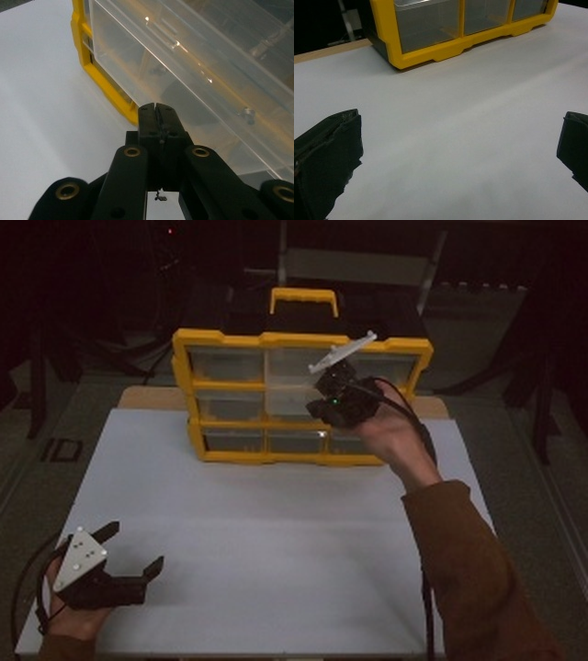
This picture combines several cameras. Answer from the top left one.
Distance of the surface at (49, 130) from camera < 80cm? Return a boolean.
True
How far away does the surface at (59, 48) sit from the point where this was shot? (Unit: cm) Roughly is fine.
Maybe 39cm.
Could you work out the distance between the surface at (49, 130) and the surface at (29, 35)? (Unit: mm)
Around 217mm, point to point.
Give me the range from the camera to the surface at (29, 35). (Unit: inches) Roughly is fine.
16in, roughly.
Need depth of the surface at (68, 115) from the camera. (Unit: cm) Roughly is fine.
Estimated at 34cm.
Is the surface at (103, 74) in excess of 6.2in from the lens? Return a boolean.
True
